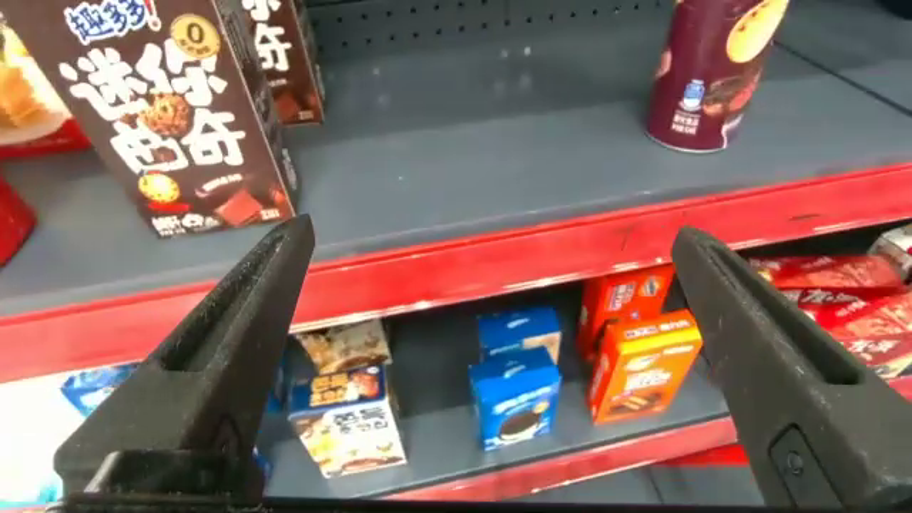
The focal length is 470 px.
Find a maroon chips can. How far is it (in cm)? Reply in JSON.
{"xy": [147, 61], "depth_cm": 21.9}
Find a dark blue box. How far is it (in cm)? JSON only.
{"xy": [515, 379], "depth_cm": 53.4}
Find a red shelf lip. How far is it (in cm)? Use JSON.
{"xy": [106, 332], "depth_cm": 27.2}
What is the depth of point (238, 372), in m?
0.08
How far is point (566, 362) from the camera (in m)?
0.68
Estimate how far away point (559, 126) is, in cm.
37.3
